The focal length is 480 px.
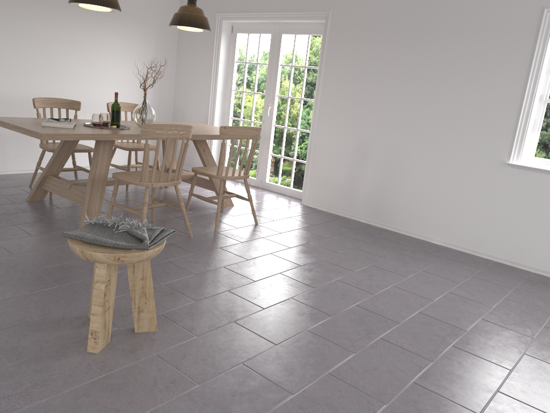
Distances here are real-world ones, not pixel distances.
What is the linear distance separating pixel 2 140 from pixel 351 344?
4.51 metres

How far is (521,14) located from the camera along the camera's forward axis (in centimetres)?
384

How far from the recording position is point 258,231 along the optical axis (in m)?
4.22

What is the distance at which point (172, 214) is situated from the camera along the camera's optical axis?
4448mm

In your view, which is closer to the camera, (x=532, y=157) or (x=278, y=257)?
(x=278, y=257)

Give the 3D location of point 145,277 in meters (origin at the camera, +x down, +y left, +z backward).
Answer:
(0.34, 0.62, -2.28)

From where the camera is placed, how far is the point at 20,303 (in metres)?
2.48

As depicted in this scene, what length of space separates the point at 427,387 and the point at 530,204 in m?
2.43

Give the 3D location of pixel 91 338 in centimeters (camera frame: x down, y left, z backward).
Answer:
(59, 82, -212)

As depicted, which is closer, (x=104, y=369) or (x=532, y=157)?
(x=104, y=369)

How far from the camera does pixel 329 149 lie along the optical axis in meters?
5.15

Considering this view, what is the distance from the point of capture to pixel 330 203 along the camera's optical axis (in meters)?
5.22

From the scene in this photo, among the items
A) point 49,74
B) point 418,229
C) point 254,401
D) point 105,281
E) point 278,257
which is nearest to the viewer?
point 254,401

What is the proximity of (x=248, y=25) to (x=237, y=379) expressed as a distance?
4.94m

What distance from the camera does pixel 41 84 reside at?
5.31 m

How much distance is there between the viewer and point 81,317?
2415 millimetres

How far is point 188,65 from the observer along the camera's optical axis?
21.2 feet

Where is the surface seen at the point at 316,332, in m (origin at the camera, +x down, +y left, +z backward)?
(0.67, -0.22, -2.55)

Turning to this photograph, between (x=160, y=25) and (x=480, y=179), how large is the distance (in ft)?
14.7

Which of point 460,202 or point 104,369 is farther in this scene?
point 460,202

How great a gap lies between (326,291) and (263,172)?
3.15 metres

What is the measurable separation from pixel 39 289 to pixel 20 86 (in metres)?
3.38

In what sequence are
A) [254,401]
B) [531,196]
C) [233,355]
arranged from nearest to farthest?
[254,401], [233,355], [531,196]
